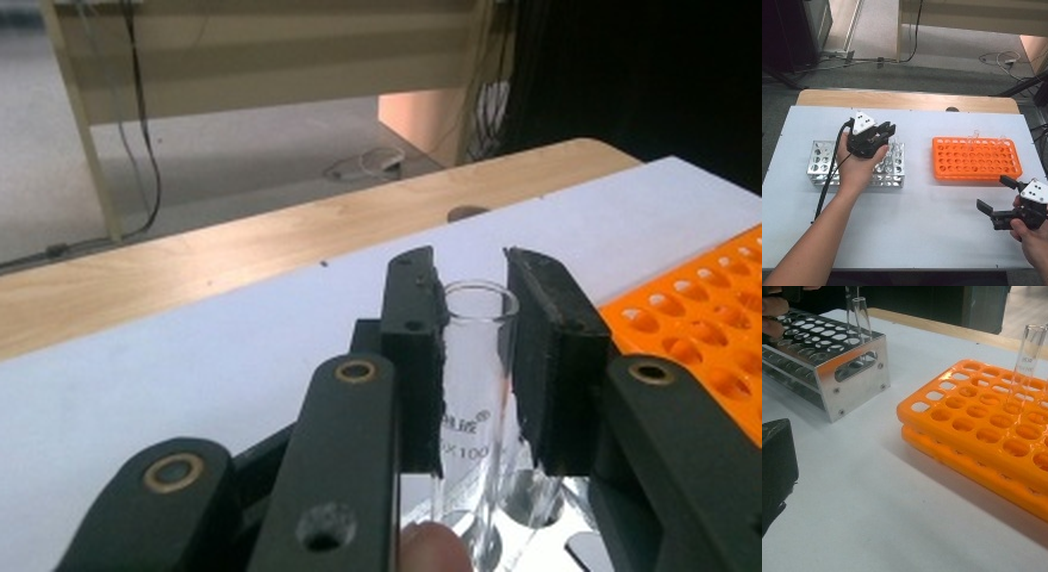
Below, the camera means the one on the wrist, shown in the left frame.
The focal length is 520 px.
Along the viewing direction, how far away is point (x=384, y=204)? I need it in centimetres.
Roughly 43.4 cm
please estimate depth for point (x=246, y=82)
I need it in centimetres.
Roughly 141.1 cm
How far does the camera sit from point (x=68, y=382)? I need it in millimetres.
Roughly 249 mm
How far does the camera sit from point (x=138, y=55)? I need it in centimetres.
Roughly 124.9 cm
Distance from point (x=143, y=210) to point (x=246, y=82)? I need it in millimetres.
Roughly 518 mm
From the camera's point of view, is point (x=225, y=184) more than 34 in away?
Yes
